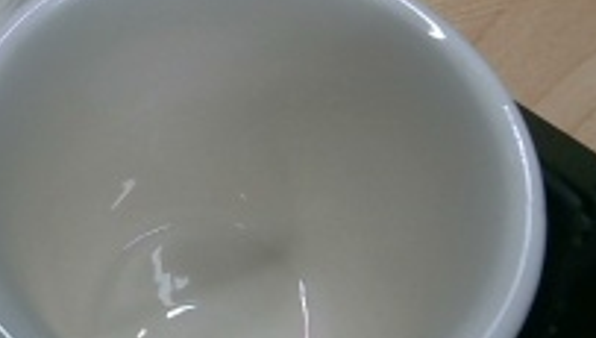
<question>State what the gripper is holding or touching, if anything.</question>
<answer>No gripper contact is visible</answer>
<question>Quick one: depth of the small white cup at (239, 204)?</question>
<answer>11.8 cm</answer>
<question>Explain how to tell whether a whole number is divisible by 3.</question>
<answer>Add up its digits, and if that sum is divisible by 3, so is the number.</answer>
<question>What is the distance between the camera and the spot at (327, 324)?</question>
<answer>11.1 cm</answer>
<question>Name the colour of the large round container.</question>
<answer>White</answer>
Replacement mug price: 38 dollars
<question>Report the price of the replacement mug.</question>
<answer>38 dollars</answer>
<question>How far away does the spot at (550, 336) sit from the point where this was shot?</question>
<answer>8.8 cm</answer>
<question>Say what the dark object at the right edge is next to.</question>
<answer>The rim of the round container</answer>
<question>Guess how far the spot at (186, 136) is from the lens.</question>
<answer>10.5 cm</answer>
